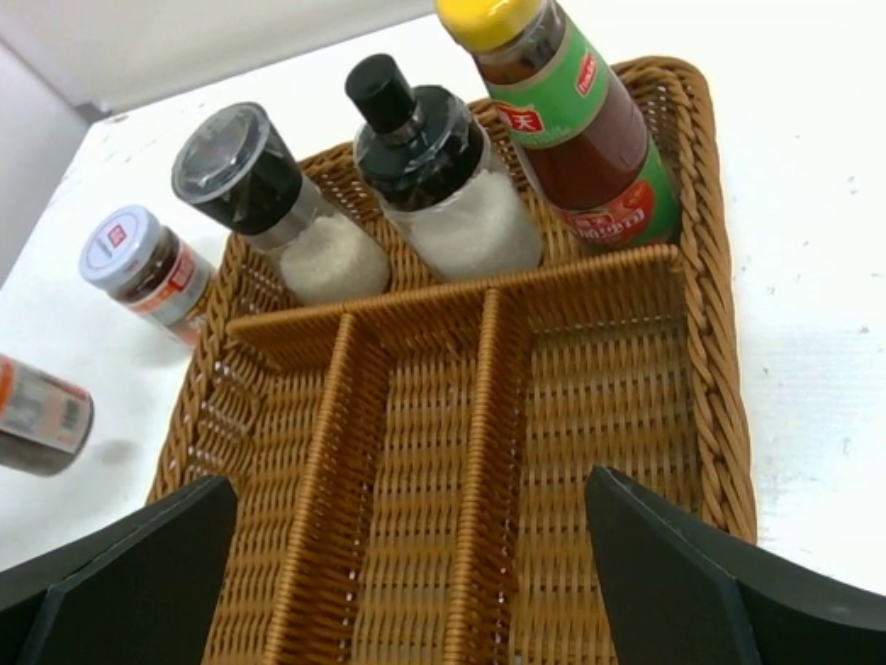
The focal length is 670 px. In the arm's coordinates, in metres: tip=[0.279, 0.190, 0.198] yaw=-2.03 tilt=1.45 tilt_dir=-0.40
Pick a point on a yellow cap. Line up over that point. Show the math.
Yellow cap: pixel (482, 19)
Spot straight below the gripper: (606, 638)
Error right in the picture: about 0.033 m (measured parallel to the ground, though from here the point appears left of the landing spot)
Error up in the picture: about 0.136 m
Picture right, in the arm's axes = (cos(yaw), sin(yaw)) = (cos(-2.03), sin(-2.03)) = (-0.443, -0.896)
Picture up, in the arm's axes = (-sin(yaw), cos(yaw)) = (0.896, -0.443)
Move = error right * picture right + error up * picture up = 0.033 * (-0.443, -0.896) + 0.136 * (0.896, -0.443) = (0.107, -0.090) m
Target = tip + move = (0.279, 0.190) + (0.107, -0.090) = (0.386, 0.100) m
Distance to move = sqrt(0.107^2 + (-0.090)^2) = 0.140 m
Lined up before the move (within 0.02 m)? 0.140 >= 0.02, so no
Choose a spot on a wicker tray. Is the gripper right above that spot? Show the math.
Wicker tray: pixel (411, 647)
Spot straight below the gripper: (606, 638)
Error right in the picture: about -0.091 m
Error up in the picture: about 0.005 m
Picture right, in the arm's axes = (cos(yaw), sin(yaw)) = (cos(-2.03), sin(-2.03)) = (-0.443, -0.896)
Picture up, in the arm's axes = (-sin(yaw), cos(yaw)) = (0.896, -0.443)
Move = error right * picture right + error up * picture up = -0.091 * (-0.443, -0.896) + 0.005 * (0.896, -0.443) = (0.045, 0.079) m
Target = tip + move = (0.279, 0.190) + (0.045, 0.079) = (0.324, 0.269) m
Distance to move = sqrt(0.045^2 + 0.079^2) = 0.091 m
Lined up (within 0.02 m)? 0.091 >= 0.02, so no
